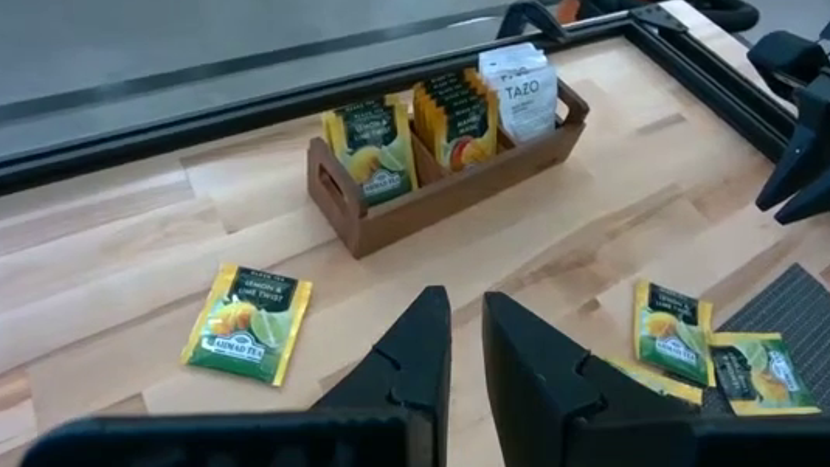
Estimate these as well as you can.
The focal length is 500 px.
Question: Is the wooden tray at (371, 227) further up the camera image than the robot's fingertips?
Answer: Yes.

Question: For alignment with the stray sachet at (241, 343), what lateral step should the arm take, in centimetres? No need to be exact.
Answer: I'd say 13 cm to the left.

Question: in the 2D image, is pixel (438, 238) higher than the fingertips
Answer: Yes.

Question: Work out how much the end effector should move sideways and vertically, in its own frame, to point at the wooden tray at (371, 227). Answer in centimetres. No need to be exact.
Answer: You'd move 5 cm to the left and 7 cm down.

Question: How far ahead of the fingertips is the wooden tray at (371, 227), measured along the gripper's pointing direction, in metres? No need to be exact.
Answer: 0.25 m in the pointing direction.

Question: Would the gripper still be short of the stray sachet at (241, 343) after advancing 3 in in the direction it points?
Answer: yes

